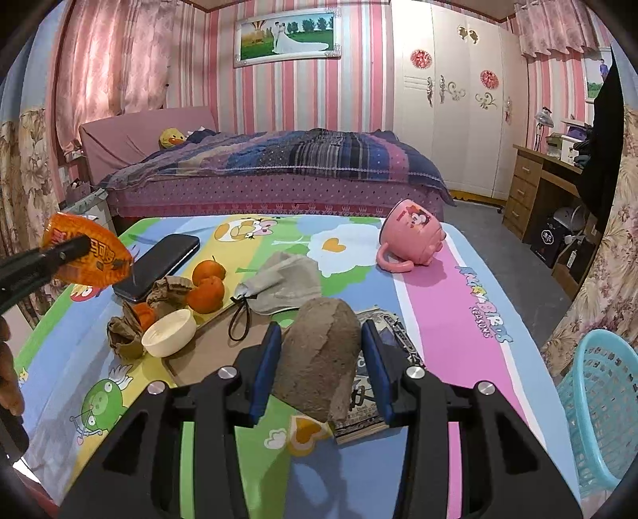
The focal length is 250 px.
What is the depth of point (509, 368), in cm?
17.0
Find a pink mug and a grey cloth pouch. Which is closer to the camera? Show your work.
Pink mug: pixel (410, 233), depth ≈ 29.2 cm
Grey cloth pouch: pixel (286, 282), depth ≈ 24.8 cm
Comparison: 24.8 < 29.2
Closer to the camera: grey cloth pouch
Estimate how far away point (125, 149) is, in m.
1.378
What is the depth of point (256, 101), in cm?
250.6
